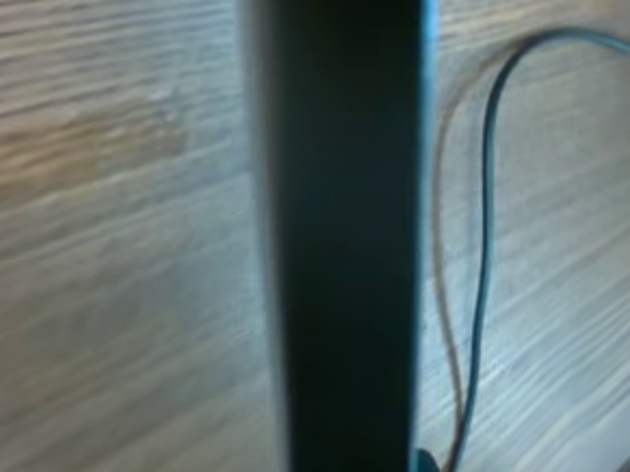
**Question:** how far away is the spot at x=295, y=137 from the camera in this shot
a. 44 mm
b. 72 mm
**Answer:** a

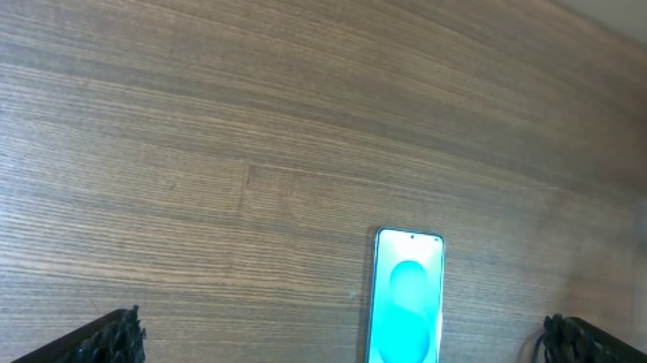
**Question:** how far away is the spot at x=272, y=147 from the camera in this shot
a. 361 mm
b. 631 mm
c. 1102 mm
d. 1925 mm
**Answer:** a

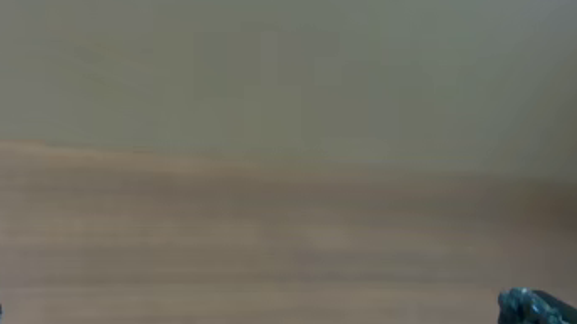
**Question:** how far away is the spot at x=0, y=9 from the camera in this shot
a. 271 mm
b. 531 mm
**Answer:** b

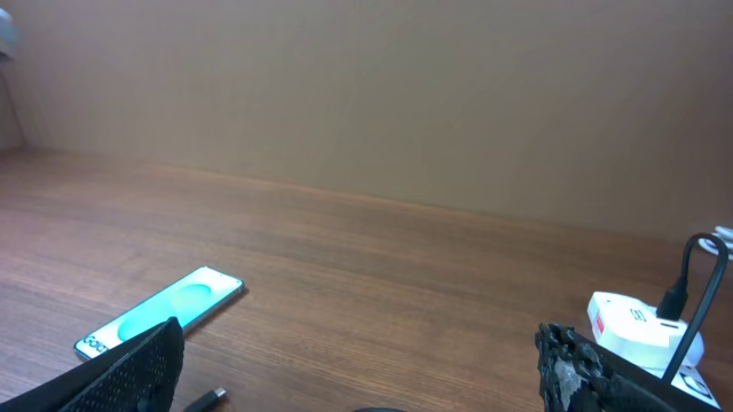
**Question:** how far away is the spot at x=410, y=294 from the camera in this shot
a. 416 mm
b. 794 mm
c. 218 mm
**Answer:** a

